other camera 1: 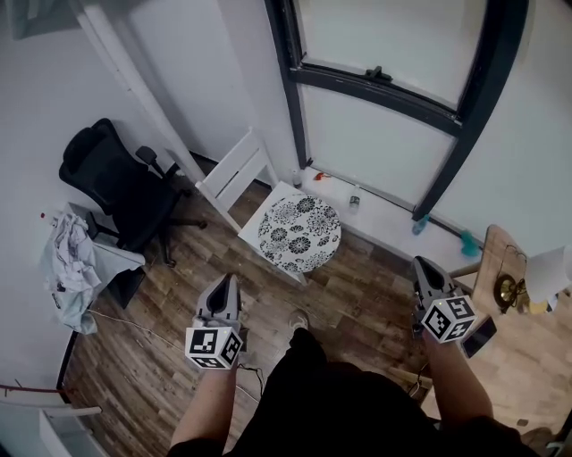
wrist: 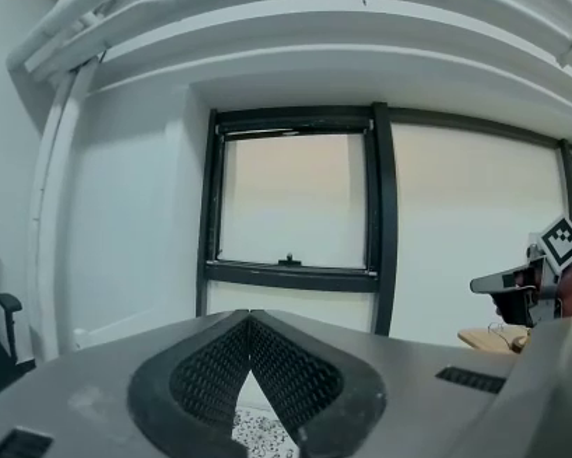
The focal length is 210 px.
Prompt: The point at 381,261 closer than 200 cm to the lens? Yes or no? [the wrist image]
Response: yes

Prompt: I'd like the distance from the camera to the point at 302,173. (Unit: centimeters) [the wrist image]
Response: 106.1

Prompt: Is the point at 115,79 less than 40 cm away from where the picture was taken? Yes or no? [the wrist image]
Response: no

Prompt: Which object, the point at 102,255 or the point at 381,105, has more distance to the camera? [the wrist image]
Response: point at 381,105

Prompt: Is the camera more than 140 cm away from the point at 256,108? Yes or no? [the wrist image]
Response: no

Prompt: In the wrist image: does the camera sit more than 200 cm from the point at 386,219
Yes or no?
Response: no

